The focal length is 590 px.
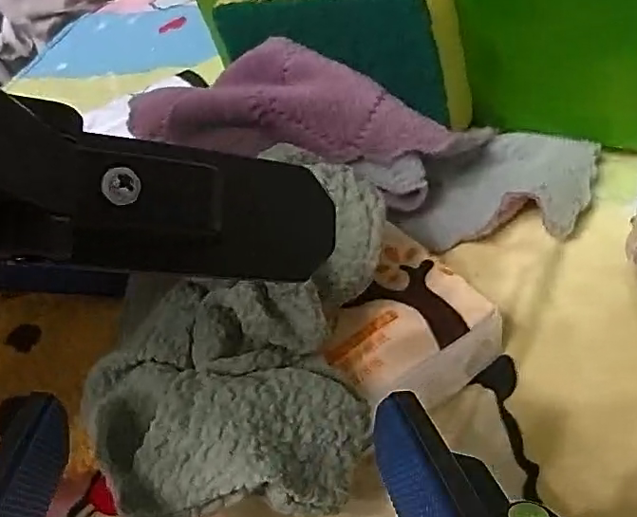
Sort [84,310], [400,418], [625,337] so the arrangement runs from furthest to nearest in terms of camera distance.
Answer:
[84,310]
[625,337]
[400,418]

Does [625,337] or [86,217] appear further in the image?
[625,337]

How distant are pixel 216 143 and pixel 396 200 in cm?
6.6

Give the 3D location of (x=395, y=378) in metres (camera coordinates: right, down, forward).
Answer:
(0.019, 0.029, 0.140)

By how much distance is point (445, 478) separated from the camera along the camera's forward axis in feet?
0.300

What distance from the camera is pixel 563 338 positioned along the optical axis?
0.519 ft

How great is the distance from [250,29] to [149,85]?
0.627ft

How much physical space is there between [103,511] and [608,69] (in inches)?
8.49

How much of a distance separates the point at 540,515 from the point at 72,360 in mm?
137

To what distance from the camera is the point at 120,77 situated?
1.353ft

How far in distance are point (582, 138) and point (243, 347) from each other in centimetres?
15.6

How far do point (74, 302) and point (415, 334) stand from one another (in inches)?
4.21

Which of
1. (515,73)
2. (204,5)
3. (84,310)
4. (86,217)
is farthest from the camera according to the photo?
(204,5)

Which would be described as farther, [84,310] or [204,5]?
[204,5]

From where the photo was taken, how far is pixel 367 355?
5.70 inches

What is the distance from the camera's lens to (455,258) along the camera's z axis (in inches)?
7.45

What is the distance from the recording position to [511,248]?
184 mm

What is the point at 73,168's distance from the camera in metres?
0.067

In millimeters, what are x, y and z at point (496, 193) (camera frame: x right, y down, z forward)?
(63, -22, 199)

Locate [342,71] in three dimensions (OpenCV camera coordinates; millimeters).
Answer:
(9, -63, 191)

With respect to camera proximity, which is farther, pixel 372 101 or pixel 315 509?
pixel 372 101

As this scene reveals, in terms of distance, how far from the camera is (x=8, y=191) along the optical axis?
0.187 feet

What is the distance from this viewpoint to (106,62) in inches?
17.50
